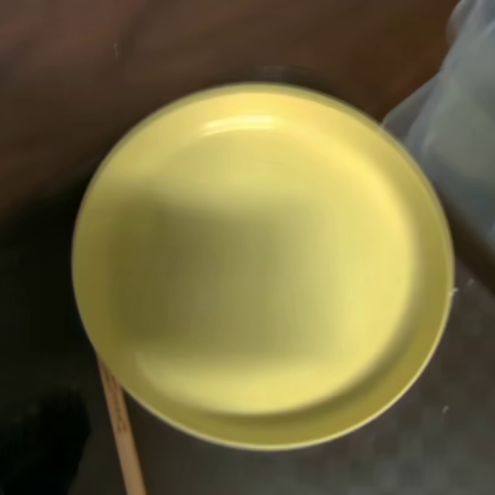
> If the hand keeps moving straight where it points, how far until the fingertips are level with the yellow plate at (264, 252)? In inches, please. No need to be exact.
It's 5 inches.
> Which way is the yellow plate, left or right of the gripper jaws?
Left, no doubt.
